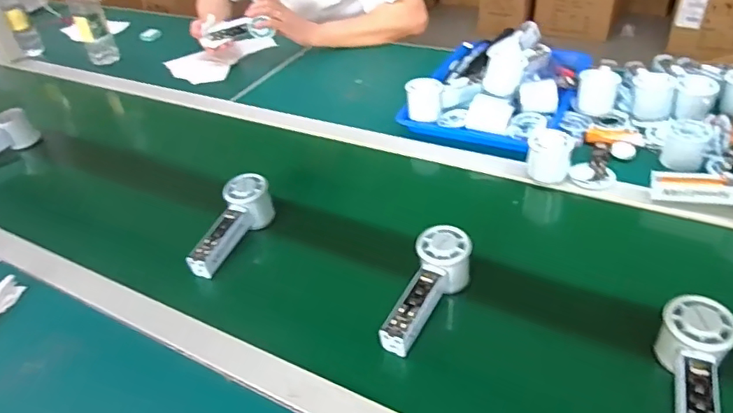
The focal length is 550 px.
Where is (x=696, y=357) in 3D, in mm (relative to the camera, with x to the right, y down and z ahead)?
(290, 133, 481)

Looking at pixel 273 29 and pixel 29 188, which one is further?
pixel 273 29

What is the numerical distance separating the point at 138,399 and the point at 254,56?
0.84m

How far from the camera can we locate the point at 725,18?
237.2cm

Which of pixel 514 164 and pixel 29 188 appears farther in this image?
pixel 29 188

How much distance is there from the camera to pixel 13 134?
0.98m

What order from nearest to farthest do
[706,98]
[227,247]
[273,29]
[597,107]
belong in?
[227,247] → [706,98] → [597,107] → [273,29]

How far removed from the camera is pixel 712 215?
0.69m

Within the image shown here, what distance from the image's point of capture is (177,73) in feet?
4.00

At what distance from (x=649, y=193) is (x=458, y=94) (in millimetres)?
334

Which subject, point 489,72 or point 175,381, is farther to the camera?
point 489,72

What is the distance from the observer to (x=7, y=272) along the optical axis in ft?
2.38

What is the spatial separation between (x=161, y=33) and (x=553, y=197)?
1.07 m

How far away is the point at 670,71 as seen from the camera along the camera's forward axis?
88.7cm

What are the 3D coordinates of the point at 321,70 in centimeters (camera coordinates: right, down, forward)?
(-9.4, -28.4, 114.2)

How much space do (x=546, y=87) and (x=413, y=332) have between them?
50.7cm

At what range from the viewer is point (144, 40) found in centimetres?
137.2

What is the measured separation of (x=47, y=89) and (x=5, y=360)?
3.540 feet

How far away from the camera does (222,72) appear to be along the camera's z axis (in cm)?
121.2

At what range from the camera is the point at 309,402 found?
20.87 inches

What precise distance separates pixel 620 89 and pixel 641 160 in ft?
0.49

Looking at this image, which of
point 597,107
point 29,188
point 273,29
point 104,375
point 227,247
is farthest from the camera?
point 273,29

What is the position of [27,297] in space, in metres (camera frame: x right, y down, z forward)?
(-0.423, 0.114, 0.681)
